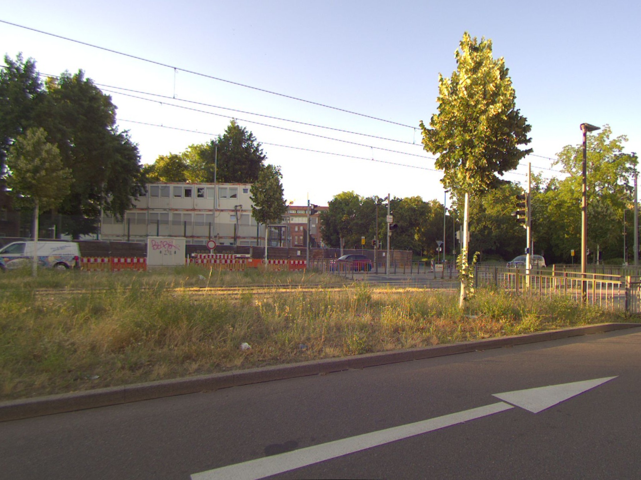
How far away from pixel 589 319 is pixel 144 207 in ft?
143

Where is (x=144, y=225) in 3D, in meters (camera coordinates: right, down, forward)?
(-18.91, -1.49, 43.46)

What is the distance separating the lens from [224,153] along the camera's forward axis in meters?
52.4

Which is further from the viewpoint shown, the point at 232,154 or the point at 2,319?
the point at 232,154

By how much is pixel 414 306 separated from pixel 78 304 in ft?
21.3

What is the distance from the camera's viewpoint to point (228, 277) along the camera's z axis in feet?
57.0

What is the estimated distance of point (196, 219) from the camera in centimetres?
4343

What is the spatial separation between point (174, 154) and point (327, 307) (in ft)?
211

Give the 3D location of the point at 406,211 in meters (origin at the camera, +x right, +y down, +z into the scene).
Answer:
(11.39, -3.55, 51.49)

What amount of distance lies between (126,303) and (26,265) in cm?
1304

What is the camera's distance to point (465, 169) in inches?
343

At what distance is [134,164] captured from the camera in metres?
35.0

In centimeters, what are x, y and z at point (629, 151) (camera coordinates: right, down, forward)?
(5107, -1406, 6285)

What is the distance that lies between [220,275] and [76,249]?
1301 cm

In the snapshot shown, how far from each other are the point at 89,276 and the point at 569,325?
52.6 ft

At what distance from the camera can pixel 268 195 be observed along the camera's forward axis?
21.5 m

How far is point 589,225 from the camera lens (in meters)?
33.6

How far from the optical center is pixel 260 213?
71.4ft

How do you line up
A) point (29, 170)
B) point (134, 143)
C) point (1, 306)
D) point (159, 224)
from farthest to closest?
point (159, 224), point (134, 143), point (29, 170), point (1, 306)

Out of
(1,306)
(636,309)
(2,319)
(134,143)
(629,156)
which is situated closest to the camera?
(2,319)

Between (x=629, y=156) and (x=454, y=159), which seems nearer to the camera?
(x=454, y=159)

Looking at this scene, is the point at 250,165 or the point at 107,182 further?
the point at 250,165

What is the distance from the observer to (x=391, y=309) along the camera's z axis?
7396 mm
